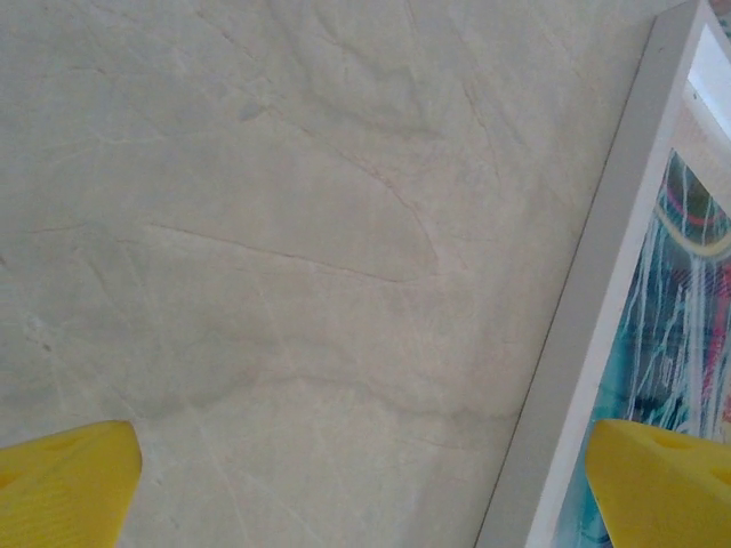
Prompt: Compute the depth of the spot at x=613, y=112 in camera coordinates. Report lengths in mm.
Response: Roughly 264 mm.

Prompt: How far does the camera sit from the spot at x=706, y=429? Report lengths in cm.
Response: 32.1 cm.

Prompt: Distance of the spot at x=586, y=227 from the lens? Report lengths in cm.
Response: Maybe 25.3 cm.

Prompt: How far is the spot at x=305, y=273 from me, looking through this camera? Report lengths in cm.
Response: About 17.0 cm from the camera.

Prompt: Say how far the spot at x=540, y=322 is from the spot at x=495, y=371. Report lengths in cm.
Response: ~4.0 cm

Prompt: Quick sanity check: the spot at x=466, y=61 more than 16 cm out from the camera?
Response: Yep

